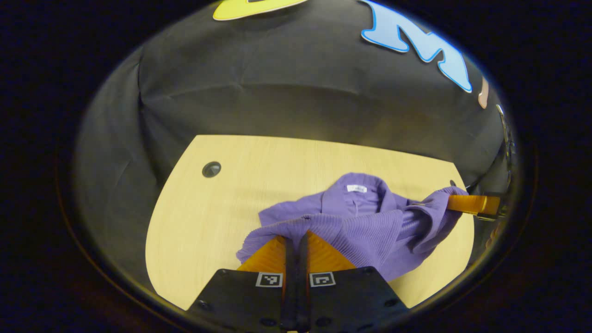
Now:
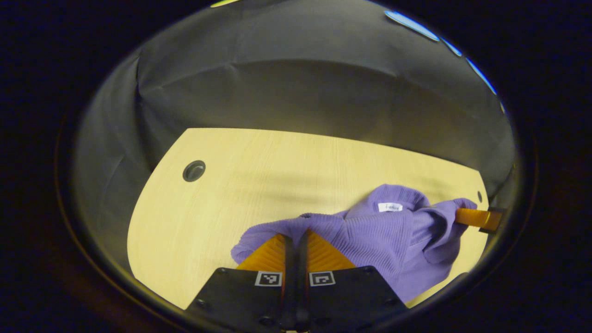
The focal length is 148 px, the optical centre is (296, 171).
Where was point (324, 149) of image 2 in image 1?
[309, 151]
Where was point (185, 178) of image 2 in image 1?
[204, 177]
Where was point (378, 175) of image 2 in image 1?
[349, 169]
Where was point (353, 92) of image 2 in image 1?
[330, 108]
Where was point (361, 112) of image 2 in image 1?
[336, 123]
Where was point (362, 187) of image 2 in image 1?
[336, 177]
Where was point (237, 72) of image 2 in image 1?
[242, 91]
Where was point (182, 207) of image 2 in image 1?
[205, 196]
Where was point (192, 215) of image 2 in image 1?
[214, 201]
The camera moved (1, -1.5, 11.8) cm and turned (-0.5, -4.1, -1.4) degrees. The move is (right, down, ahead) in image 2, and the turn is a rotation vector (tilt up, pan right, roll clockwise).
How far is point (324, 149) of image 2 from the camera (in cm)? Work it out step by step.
In image 1: (309, 151)
Lens distortion: small
With the camera's turn undone = (309, 151) rotated by (0.5, 4.1, 1.4) degrees = (320, 150)
Shift in x = 320 − 324 = -4 px, too small to triangulate
Estimated depth ≈ 30.9 cm
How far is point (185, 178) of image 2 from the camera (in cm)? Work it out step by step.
In image 1: (204, 177)
Lens distortion: too large to triangulate
Estimated depth ≈ 25.2 cm
